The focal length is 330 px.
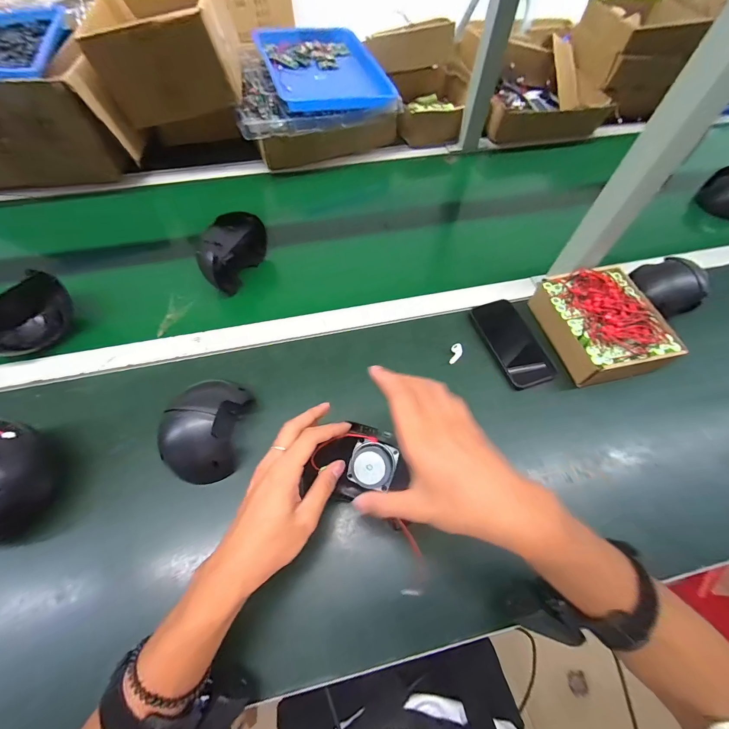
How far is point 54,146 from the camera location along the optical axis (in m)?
0.607

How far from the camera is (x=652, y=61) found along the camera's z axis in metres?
0.789

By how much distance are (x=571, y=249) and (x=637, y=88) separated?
71.3 cm

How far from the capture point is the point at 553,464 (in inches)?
16.67

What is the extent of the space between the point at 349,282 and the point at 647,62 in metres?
0.912

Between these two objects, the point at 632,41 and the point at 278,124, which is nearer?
the point at 278,124

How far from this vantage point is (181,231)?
0.868 metres

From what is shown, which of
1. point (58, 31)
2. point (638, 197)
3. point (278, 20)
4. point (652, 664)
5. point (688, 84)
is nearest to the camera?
point (652, 664)

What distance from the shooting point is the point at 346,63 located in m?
0.774

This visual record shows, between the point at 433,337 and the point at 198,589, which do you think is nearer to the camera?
the point at 198,589

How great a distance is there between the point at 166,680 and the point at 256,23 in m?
2.199

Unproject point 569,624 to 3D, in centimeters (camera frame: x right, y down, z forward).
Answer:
(16.7, 21.1, 26.8)

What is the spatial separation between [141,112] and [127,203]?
23.4 centimetres

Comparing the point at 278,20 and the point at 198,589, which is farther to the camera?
the point at 278,20

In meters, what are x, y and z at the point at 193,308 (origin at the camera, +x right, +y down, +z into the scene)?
(-0.283, -0.093, 0.547)

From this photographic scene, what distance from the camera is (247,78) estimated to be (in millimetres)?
756

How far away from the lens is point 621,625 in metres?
0.238

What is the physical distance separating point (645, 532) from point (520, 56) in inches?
42.05

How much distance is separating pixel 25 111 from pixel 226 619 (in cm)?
82.5

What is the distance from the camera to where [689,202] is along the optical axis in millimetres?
772

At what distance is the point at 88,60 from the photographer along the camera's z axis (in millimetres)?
566

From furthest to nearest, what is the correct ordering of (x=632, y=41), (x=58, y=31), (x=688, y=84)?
(x=632, y=41), (x=58, y=31), (x=688, y=84)

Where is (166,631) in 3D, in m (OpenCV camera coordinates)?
(-0.156, 0.209, 0.259)
